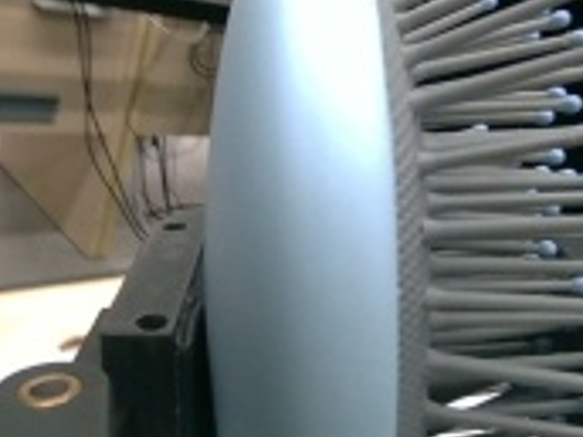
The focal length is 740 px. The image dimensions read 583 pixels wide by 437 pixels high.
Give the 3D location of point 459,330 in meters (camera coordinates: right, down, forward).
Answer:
(0.019, 0.013, 0.084)

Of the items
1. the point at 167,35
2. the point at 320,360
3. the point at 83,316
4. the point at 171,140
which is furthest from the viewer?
the point at 171,140

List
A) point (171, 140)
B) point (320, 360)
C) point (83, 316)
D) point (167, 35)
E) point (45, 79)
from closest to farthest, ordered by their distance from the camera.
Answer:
point (320, 360)
point (83, 316)
point (45, 79)
point (167, 35)
point (171, 140)

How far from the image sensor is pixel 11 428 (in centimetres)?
6.6

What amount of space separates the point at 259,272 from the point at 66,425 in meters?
0.022

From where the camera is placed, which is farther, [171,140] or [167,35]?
[171,140]

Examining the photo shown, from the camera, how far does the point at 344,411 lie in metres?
0.067

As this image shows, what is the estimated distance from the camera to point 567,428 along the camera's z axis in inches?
3.06

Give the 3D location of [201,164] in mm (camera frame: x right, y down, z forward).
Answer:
(-231, -139, 1894)

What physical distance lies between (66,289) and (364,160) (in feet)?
1.660

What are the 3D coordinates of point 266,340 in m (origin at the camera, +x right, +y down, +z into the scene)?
(-0.002, 0.011, 0.069)

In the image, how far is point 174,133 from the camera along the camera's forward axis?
1766 mm

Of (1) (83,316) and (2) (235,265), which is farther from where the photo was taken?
(1) (83,316)

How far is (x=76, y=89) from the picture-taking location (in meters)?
1.528

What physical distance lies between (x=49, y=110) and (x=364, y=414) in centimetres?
155.7

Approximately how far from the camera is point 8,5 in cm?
135.8

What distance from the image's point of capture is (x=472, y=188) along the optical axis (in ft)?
0.284

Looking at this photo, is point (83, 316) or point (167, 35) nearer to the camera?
point (83, 316)

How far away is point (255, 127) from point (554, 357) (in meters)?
0.043

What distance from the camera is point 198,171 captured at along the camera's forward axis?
1901 millimetres

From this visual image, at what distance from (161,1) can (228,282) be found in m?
1.217

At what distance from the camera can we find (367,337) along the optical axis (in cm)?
6.7
